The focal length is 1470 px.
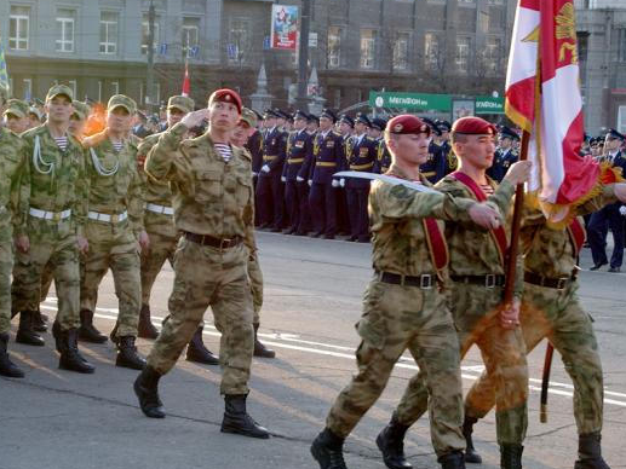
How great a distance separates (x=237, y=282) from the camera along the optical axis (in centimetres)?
894

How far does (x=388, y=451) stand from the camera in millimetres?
7908

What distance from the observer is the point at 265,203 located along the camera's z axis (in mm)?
26677

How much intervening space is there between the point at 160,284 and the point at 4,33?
52632mm

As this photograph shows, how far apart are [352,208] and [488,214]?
17.5 meters

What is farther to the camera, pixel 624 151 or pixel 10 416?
pixel 624 151

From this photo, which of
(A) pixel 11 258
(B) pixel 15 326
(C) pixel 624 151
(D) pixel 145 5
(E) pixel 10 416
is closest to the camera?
(E) pixel 10 416

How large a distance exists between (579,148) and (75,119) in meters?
5.42

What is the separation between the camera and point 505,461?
297 inches

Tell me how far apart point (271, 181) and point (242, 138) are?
1488 cm

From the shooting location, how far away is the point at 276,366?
11217 mm

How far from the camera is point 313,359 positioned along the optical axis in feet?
38.0

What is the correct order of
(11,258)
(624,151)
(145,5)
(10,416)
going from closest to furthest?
(10,416) → (11,258) → (624,151) → (145,5)

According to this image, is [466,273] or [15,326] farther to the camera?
[15,326]

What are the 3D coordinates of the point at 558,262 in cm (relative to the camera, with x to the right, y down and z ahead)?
(134, 16, 807)

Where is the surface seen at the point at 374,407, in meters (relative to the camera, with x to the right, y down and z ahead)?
(0.41, 1.15, 9.72)

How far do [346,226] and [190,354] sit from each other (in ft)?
47.3

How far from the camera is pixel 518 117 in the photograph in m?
7.81

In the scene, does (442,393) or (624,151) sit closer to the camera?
(442,393)

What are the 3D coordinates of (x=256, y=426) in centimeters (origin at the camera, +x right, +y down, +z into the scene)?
(-33, 113, 867)

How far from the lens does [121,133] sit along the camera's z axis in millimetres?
11722

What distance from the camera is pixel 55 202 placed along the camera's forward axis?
1106 cm

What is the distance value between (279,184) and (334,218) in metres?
1.79
